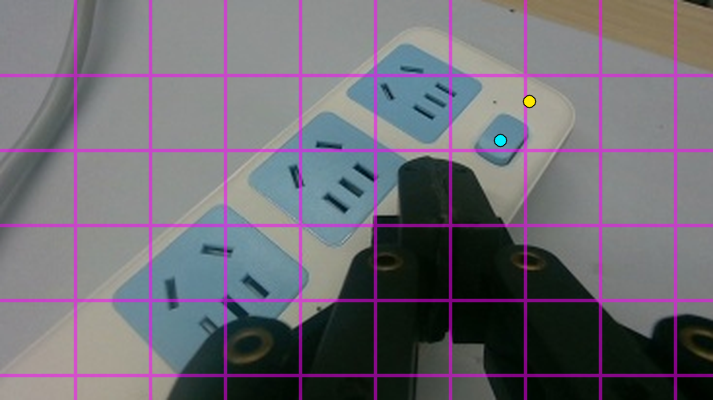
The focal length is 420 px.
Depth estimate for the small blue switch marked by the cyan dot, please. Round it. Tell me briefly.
13 cm or so.
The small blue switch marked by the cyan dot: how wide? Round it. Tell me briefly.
Best guess: 1 cm.
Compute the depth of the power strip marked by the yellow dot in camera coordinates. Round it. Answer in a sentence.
I'd estimate 14 cm.
